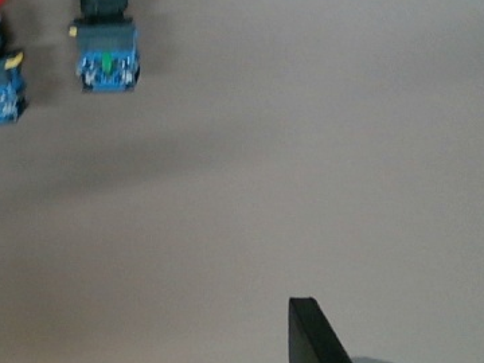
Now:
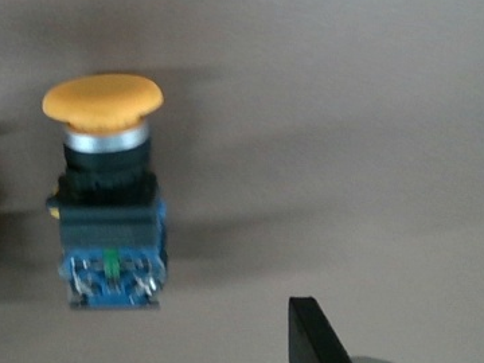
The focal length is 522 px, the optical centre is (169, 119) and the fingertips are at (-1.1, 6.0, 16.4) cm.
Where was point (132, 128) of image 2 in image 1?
out of view
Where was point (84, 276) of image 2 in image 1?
[90, 71]
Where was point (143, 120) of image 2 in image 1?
out of view
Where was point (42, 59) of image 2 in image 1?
out of view
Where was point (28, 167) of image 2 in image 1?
[55, 13]
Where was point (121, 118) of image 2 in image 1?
out of view
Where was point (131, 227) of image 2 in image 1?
[118, 38]
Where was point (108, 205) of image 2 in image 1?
[104, 23]
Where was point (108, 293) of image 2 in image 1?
[104, 82]
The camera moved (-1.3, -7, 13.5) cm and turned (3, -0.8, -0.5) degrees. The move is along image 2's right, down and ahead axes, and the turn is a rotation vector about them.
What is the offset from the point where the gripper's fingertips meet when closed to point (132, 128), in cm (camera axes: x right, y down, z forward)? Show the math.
In image 1: out of view, so can't triangulate
Depth by eye ≈ 17.6 cm
Right of the camera = (x - centre x) · depth / focal length = (132 - 169) · 17.6 / 522 = -1.2 cm
Down from the camera = (y - centre y) · depth / focal length = (128 - 119) · 17.6 / 522 = 0.3 cm
Offset = (right, down, depth) - fingertips = (-1.2, 0.3, 17.6) - (-1.1, 6.0, 16.4) = (-0.1, -5.7, 1.2) cm
Between the fingers? no
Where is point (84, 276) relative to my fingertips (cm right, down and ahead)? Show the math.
In image 1: (90, 71)
Lens distortion: small
Corrected for the turn = (90, 71) rotated by (-3, 0.8, 0.5) degrees = (98, 98)
Disparity in y = 98 - 276 = -178 px
Pixels from centre = 98 - 119 = -21 px
Depth = (focal length · move down - pixels from centre · move ahead) / disparity = (522 · (-7) - (-21) · 13.5) / (-178) = (-3654 - (-283.5)) / (-178) = -3370.5 / (-178) = 18.9 cm
Right of the camera = (x - centre x) · depth / focal length = (84 - 169) · 18.9 / 522 = -3.1 cm
Down from the camera = (y - centre y) · depth / focal length = (276 - 119) · 18.9 / 522 = 5.7 cm
Offset = (right, down, depth) - fingertips = (-3.1, 5.7, 18.9) - (-1.1, 6.0, 16.4) = (-2.0, -0.3, 2.5) cm
Between the fingers? no
